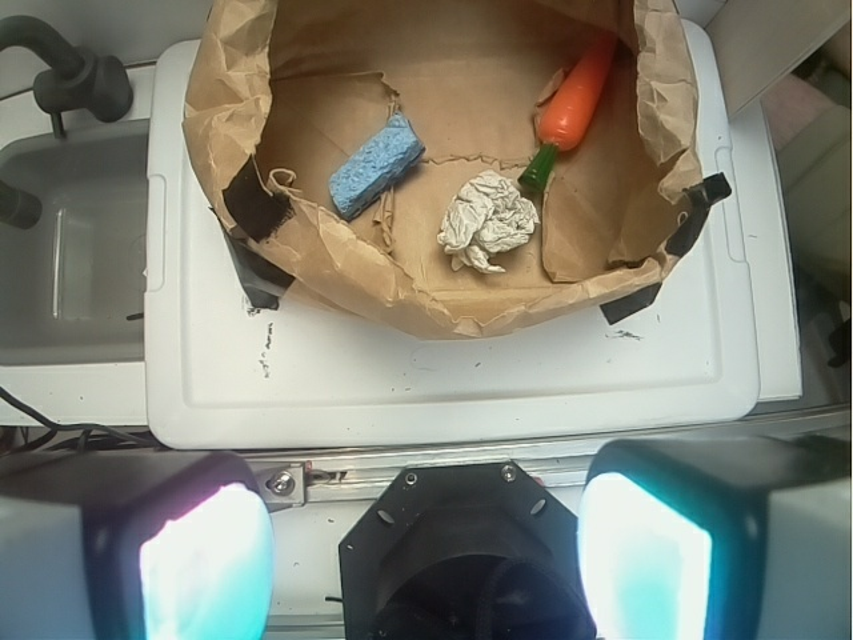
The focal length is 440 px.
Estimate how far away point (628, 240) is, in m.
0.254
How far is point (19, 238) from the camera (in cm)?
31.2
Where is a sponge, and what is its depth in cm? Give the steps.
Pixel: (376, 164)
Endpoints: (357, 151), (393, 185)
Size in pixels = √((393 - 357)² + (185 - 151)²) = 50 px
Actual size ≈ 3.0 cm
Depth = focal length × actual size / size in pixels = 440 × 3.0 / 50 = 26.4 cm
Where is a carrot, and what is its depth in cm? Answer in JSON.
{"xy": [573, 104], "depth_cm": 26.6}
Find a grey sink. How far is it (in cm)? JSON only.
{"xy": [67, 254], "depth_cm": 32.1}
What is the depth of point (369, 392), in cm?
27.9
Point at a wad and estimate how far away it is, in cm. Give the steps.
Pixel: (488, 220)
Endpoints: (453, 200), (512, 249)
Size in pixels = √((512 - 453)² + (249 - 200)²) = 77 px
Actual size ≈ 4.7 cm
Depth = focal length × actual size / size in pixels = 440 × 4.7 / 77 = 26.9 cm
